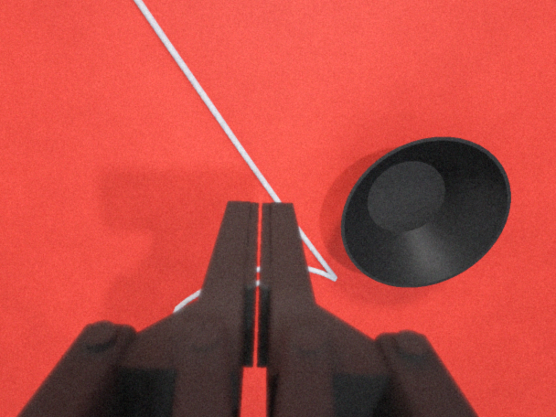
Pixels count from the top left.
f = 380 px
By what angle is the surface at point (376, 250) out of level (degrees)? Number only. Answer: 53
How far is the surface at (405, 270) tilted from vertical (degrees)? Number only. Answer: 35
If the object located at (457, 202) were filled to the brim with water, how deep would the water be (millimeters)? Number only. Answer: 25
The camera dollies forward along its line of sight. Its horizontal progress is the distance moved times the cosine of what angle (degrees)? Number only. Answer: 64
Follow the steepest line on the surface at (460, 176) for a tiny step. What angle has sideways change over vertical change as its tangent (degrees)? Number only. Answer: 38
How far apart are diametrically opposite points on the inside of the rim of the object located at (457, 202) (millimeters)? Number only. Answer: 80
